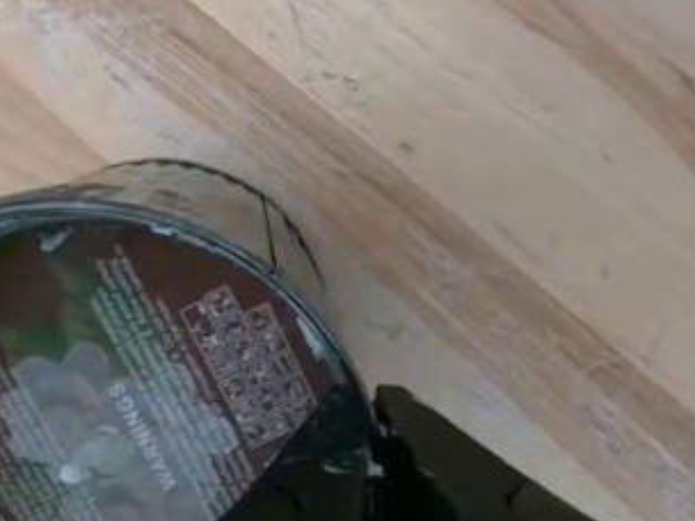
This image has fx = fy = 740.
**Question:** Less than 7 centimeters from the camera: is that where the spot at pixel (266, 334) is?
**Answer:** Nope

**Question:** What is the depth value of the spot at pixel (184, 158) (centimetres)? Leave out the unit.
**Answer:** 18.4

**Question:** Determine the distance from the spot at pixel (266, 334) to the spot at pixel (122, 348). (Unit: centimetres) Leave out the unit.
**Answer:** 2.6

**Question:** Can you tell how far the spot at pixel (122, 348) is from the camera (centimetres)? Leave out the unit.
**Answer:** 12.8

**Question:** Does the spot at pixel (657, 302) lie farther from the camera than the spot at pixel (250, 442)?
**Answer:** Yep

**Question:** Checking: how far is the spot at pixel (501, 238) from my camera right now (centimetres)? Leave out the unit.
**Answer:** 16.1

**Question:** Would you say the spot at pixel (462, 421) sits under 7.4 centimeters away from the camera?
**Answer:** Nope

